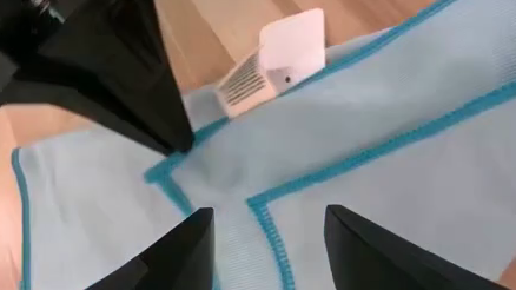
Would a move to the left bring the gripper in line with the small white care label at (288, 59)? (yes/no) No.
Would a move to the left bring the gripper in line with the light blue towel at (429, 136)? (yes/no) No.
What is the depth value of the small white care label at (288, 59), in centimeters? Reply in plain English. The distance from the camera to the small white care label at (288, 59) is 19.6 cm.
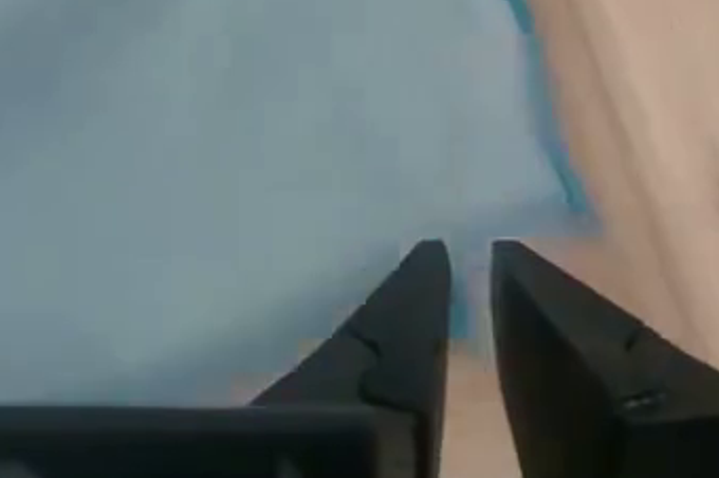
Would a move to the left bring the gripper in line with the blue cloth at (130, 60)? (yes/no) Yes.
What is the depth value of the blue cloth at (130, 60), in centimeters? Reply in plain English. The distance from the camera to the blue cloth at (130, 60) is 16.8 cm.
